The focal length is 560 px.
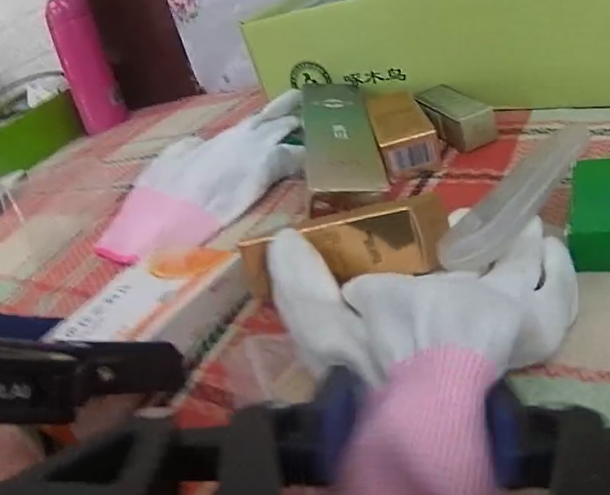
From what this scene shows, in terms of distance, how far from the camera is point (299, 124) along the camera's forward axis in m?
0.367

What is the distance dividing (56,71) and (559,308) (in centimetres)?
88.7

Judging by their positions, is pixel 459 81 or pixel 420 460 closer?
pixel 420 460

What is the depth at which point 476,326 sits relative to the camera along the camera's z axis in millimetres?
138

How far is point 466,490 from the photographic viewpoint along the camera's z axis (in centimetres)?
9.8

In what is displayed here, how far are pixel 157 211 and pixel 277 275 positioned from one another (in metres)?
0.179

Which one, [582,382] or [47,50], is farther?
[47,50]

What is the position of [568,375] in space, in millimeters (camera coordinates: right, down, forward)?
(81, 40, 157)

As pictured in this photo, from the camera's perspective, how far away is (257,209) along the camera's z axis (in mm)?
329

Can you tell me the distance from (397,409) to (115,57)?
0.730 m

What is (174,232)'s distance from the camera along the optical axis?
0.323 m

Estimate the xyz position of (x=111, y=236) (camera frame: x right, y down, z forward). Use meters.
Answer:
(-0.124, -0.007, 0.342)

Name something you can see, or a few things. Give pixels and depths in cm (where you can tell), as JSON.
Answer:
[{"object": "clear plastic tube", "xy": [518, 202]}, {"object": "white glove", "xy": [450, 315], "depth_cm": 14.2}, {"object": "gold box", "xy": [359, 240], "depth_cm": 19.3}]

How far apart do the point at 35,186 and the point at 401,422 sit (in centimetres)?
56.4

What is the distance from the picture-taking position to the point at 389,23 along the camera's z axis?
0.335 metres

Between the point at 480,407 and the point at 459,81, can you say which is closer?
the point at 480,407

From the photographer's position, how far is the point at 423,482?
0.329 feet

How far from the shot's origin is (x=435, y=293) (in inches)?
5.82
